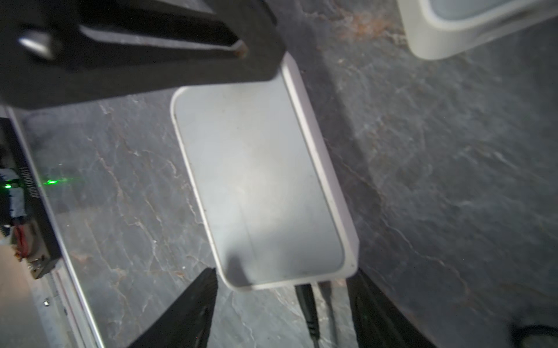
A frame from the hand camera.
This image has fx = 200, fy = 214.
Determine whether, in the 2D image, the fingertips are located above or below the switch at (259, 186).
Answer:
The fingertips appear below the switch at (259, 186) in the 2D image.
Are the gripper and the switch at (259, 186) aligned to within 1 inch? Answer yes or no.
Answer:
no
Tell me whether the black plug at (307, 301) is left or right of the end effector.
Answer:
For the black plug at (307, 301), it's right.
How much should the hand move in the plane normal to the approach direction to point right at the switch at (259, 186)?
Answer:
You'd move 9 mm left and 41 mm up.
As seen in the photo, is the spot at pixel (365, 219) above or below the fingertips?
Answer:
The spot at pixel (365, 219) appears above the fingertips in the photo.
